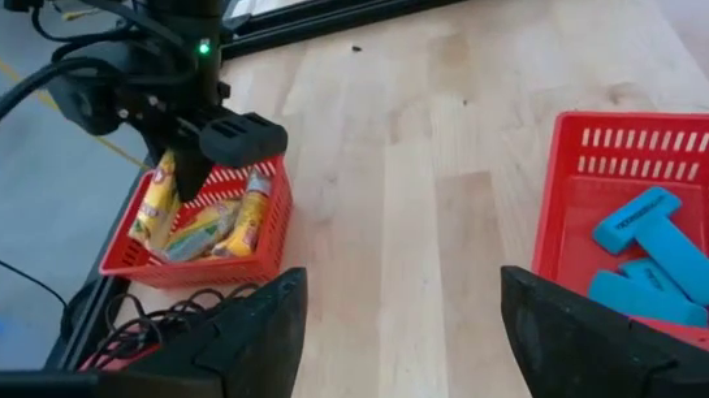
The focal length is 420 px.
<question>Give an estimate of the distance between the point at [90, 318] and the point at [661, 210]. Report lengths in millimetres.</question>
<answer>462</answer>
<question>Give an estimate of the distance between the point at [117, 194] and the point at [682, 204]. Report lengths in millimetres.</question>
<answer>2197</answer>
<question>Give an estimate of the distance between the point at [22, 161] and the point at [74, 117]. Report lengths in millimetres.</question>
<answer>2862</answer>
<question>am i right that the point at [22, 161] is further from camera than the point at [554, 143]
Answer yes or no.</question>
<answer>Yes</answer>
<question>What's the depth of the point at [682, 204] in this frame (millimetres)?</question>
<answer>290</answer>
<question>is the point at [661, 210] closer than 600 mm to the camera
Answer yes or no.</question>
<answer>Yes</answer>
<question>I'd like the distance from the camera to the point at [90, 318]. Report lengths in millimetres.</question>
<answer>371</answer>
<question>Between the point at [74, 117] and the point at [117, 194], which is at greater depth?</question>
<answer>point at [117, 194]</answer>
